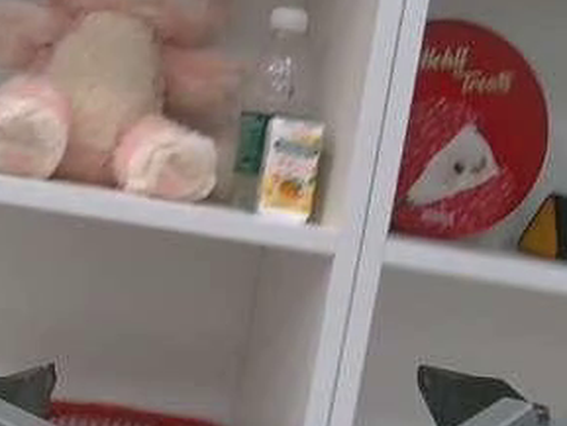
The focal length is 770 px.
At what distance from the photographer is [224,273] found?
80.4 cm

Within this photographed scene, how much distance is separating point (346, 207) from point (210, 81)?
0.613 ft

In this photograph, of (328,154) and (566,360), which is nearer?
(328,154)

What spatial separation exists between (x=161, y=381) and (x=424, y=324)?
29.3cm

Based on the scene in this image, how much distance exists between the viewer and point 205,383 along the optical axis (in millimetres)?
809

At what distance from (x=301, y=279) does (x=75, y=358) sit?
27.1 centimetres

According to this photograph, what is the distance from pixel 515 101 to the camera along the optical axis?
785mm

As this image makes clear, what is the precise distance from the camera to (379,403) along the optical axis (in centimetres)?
85.5

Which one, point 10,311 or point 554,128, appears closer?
point 10,311

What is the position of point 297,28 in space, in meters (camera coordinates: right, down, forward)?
(0.011, -0.159, 0.664)

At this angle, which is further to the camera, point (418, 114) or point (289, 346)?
point (418, 114)

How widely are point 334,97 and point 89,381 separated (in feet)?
1.270

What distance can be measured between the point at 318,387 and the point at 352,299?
0.234 ft

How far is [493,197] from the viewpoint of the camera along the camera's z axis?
30.94 inches

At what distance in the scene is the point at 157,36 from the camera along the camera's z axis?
681mm

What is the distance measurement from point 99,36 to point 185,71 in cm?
8.3

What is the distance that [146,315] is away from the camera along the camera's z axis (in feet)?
2.581

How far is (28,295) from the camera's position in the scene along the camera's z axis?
0.755 meters

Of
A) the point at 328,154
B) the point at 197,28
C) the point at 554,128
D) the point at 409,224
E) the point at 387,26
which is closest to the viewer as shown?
the point at 387,26

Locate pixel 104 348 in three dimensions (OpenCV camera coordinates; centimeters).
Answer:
(-18.5, 14.0, 77.9)

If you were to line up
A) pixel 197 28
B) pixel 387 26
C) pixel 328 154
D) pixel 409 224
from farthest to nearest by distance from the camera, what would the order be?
1. pixel 409 224
2. pixel 197 28
3. pixel 328 154
4. pixel 387 26

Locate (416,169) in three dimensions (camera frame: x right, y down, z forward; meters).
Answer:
(0.124, -0.041, 0.742)

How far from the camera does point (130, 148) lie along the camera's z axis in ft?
1.973
